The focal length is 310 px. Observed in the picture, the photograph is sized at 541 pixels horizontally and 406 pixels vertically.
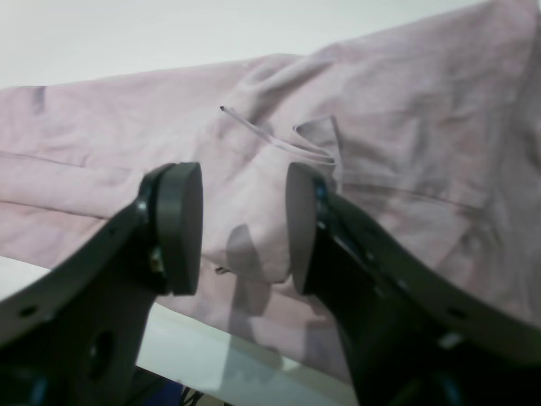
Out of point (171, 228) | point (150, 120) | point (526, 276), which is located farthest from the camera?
point (150, 120)

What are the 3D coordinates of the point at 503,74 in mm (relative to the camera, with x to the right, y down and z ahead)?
(130, -72, 175)

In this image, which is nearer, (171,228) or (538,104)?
(171,228)

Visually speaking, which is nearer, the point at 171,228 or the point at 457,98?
the point at 171,228

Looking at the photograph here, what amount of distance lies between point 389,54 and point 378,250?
16.2 cm

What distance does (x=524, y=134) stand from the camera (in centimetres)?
17.4

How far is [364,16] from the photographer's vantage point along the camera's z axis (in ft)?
0.690

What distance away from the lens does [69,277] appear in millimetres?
61

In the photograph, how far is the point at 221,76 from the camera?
221mm

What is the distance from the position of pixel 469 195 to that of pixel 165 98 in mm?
207

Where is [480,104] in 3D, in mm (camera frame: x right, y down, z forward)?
(118, -55, 176)

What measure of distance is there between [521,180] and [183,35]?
25.2cm

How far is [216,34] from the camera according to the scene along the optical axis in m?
0.237

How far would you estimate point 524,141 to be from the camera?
0.173 m

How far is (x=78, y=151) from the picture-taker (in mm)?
233

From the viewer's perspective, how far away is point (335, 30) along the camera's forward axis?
0.695ft

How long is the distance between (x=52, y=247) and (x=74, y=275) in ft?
0.687
